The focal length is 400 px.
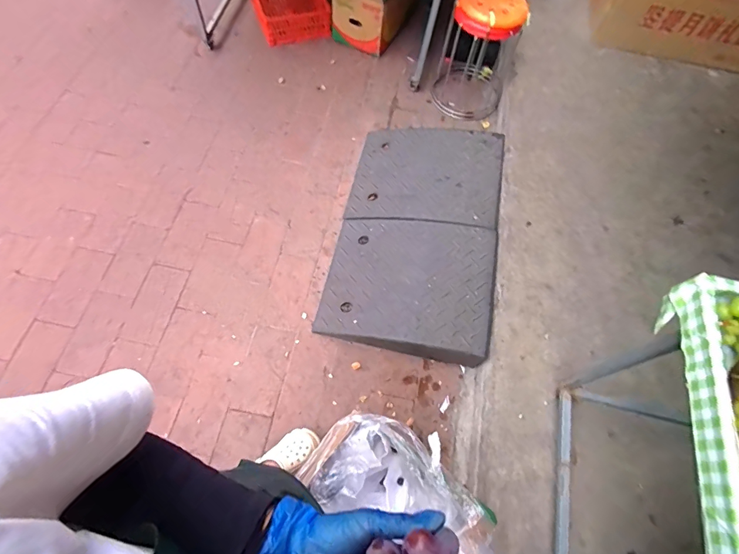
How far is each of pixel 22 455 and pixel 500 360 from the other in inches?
48.49

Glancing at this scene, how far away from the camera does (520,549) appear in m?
1.069

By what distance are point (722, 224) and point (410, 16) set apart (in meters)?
1.773

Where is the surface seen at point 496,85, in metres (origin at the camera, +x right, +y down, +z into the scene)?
(0.609, -0.912, 1.913)

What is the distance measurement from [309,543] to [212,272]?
52.64 inches

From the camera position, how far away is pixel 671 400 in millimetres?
1138

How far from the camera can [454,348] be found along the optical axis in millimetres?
1278

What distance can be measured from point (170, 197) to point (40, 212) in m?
0.475

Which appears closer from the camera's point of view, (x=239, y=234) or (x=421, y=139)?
(x=239, y=234)

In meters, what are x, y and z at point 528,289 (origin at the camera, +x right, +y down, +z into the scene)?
(0.549, 0.041, 1.383)

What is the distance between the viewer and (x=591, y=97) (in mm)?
1818

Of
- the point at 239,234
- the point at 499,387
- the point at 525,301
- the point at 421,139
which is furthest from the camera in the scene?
the point at 421,139

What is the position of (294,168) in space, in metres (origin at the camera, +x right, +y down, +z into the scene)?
(-0.324, -0.471, 1.742)

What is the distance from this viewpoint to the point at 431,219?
1515 mm

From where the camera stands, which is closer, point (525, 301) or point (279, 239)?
point (525, 301)

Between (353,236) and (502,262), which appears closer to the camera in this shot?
(502,262)

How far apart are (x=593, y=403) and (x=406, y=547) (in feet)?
3.877

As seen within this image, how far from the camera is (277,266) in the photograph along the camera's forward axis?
153.6 cm

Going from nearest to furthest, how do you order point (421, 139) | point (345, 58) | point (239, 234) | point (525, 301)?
point (525, 301) → point (239, 234) → point (421, 139) → point (345, 58)

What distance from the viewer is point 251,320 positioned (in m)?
1.433

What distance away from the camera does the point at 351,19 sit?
76.50 inches

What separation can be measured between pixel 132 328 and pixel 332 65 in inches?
59.93

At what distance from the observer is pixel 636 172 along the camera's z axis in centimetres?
152.7
